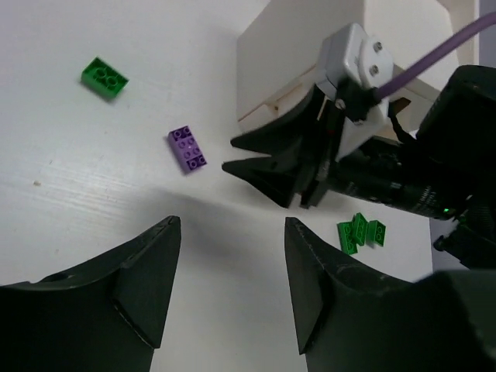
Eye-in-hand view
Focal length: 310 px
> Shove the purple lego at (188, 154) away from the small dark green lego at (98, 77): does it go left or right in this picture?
right
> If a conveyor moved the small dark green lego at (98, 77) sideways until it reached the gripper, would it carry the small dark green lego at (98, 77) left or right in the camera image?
right
